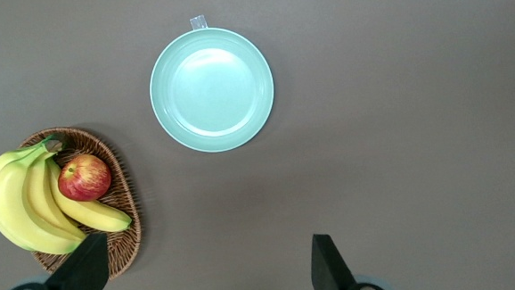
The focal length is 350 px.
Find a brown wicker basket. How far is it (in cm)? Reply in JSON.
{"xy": [124, 244], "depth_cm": 60.0}
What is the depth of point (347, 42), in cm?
55.3
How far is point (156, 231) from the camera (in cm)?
60.8
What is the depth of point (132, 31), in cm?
57.2
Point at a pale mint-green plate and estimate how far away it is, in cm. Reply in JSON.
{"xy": [210, 78], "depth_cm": 56.7}
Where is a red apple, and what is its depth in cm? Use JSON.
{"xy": [84, 180], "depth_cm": 52.9}
